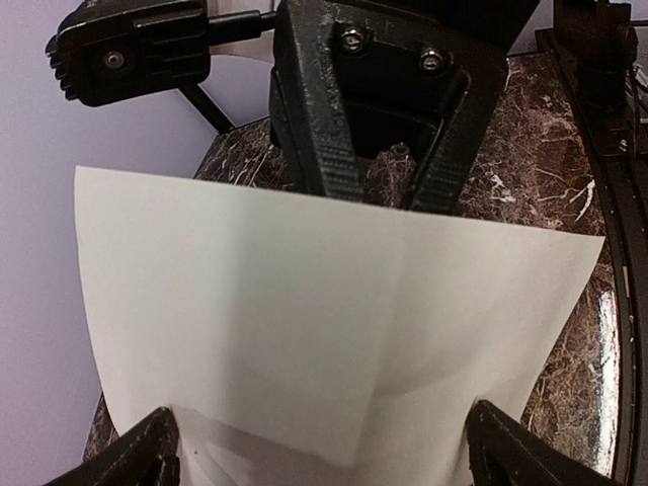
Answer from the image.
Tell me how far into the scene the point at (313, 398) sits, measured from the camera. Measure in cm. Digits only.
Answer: 7.3
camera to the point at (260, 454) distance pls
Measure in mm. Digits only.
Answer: 81
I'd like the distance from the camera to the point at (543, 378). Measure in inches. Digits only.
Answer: 8.7
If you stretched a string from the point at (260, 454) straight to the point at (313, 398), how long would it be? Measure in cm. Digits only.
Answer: 2.7
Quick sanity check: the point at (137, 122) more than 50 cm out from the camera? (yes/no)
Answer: yes
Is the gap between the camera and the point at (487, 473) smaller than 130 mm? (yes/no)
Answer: yes
